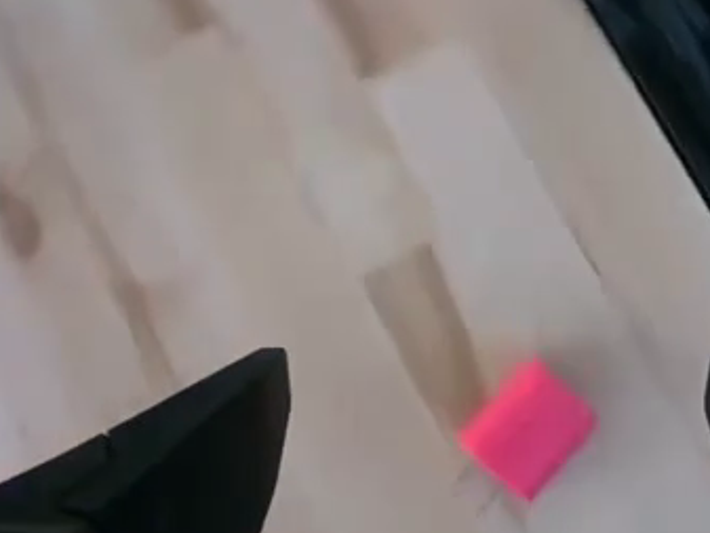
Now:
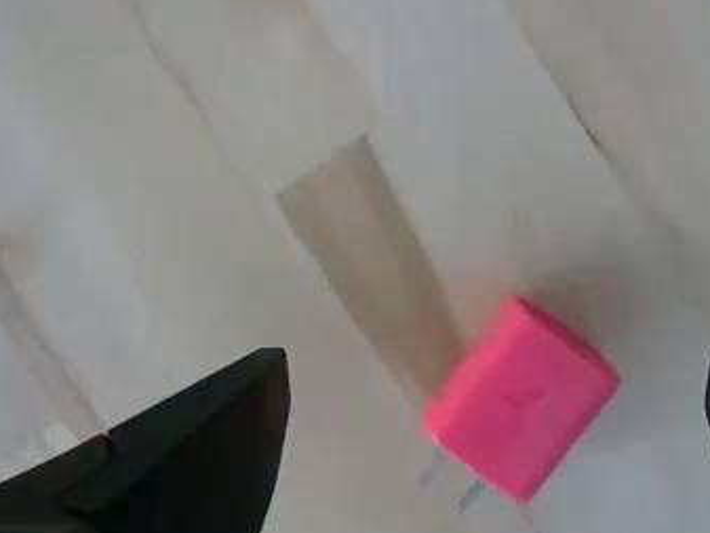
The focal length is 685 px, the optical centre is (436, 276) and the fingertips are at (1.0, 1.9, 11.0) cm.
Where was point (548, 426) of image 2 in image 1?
[550, 446]
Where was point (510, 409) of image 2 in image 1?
[525, 433]
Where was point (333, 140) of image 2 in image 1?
[406, 243]
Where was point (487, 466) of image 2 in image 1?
[505, 472]
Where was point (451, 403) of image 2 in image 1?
[482, 427]
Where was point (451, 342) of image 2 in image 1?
[478, 391]
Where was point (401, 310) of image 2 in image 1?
[443, 365]
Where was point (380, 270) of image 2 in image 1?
[430, 335]
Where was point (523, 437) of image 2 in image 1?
[532, 453]
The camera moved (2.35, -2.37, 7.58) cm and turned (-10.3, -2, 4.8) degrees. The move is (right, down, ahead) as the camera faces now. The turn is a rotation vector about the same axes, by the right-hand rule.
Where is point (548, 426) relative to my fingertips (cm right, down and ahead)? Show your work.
Same point in image 1: (550, 446)
Lens distortion: small
Corrected for the turn = (550, 446) rotated by (10.3, 2, -4.8) degrees = (580, 310)
Disparity in y = 310 - 426 = -116 px
Pixels from centre = 310 - 276 = 34 px
Depth = (focal length * move down - pixels from centre * move ahead) / disparity = (685 * (-2.37) - 34 * 7.58) / (-116) = (-1623.45 - 257.72) / (-116) = -1881.17 / (-116) = 16.2 cm
Right of the camera = (x - centre x) * depth / focal length = (548 - 436) * 16.2 / 685 = 2.6 cm
Down from the camera = (y - centre y) * depth / focal length = (426 - 276) * 16.2 / 685 = 3.5 cm
Offset = (right, down, depth) - fingertips = (2.6, 3.5, 16.2) - (1.0, 1.9, 11.0) = (1.6, 1.6, 5.2) cm
Would the fingertips close on that exact spot? no
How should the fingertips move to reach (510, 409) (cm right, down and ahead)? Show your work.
Same point in image 1: (525, 433)
Lens distortion: small
Corrected for the turn = (525, 433) rotated by (10.3, 2, -4.8) degrees = (555, 299)
Disparity in y = 299 - 409 = -110 px
Pixels from centre = 299 - 276 = 23 px
Depth = (focal length * move down - pixels from centre * move ahead) / disparity = (685 * (-2.37) - 23 * 7.58) / (-110) = (-1623.45 - 174.34) / (-110) = -1797.79 / (-110) = 16.3 cm
Right of the camera = (x - centre x) * depth / focal length = (510 - 436) * 16.3 / 685 = 1.8 cm
Down from the camera = (y - centre y) * depth / focal length = (409 - 276) * 16.3 / 685 = 3.2 cm
Offset = (right, down, depth) - fingertips = (1.8, 3.2, 16.3) - (1.0, 1.9, 11.0) = (0.8, 1.3, 5.3) cm
Would the fingertips close on that exact spot? no
